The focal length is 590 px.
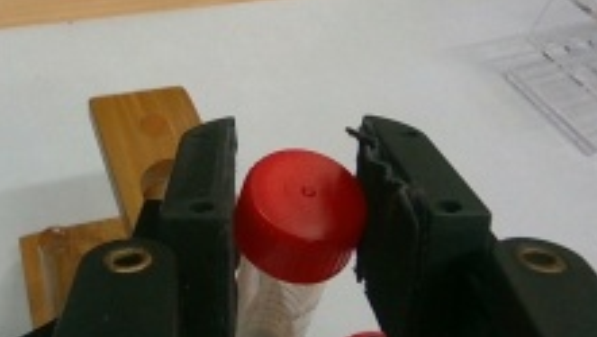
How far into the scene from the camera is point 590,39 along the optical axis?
0.413 meters

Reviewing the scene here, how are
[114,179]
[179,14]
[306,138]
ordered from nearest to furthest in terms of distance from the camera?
[114,179]
[306,138]
[179,14]

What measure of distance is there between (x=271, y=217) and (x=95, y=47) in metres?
0.290

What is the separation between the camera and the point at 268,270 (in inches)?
3.47

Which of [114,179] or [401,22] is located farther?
[401,22]

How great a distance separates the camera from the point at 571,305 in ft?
0.211

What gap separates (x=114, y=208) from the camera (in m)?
0.268

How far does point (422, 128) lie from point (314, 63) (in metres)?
0.078

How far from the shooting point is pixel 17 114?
11.45 inches

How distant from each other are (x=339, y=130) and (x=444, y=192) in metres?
0.263

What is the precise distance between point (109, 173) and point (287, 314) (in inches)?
3.99

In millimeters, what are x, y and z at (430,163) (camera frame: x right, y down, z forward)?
(19, -1, 87)

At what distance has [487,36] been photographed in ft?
1.458

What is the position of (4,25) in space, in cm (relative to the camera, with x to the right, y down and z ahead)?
(-19.1, -9.3, 36.1)

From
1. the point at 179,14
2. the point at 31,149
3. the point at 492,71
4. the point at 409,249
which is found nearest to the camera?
the point at 409,249

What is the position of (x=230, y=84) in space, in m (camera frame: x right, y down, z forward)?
(-0.041, -0.050, 0.344)

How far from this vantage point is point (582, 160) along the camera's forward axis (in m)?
0.372

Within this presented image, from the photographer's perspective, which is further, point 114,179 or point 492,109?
point 492,109

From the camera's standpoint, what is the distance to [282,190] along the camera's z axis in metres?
0.088

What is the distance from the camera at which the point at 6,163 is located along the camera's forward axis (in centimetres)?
27.0

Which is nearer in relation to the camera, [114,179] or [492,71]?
[114,179]

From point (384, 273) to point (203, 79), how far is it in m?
0.273

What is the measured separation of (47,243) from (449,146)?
0.754 feet
